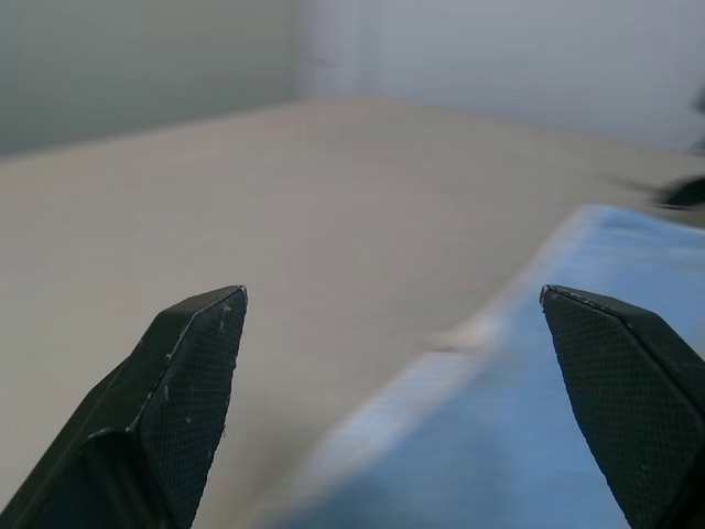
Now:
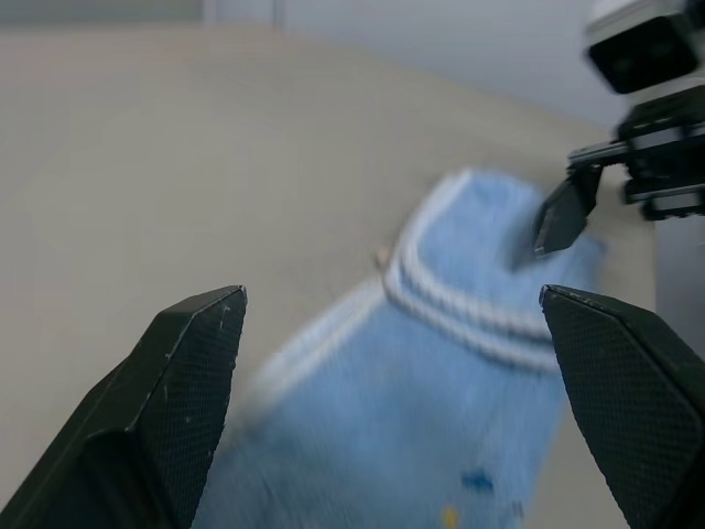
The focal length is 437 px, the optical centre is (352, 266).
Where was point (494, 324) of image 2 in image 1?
hidden
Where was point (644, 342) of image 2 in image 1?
on the gripper
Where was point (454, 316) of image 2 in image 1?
hidden
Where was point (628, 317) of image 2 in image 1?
on the gripper
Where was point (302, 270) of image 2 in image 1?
[431, 314]
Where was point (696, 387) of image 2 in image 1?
on the gripper
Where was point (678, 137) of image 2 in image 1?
out of view
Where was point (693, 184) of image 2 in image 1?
out of view
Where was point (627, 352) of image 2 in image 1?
on the gripper
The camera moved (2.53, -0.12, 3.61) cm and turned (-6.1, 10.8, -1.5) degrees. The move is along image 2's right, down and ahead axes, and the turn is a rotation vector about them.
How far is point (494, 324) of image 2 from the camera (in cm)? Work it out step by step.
Match in image 1: hidden, so can't triangulate
Depth ~ 21.7 cm
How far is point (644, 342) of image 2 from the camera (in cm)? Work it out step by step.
Match in image 1: it moves with the camera, so can't triangulate
Depth ~ 6.9 cm
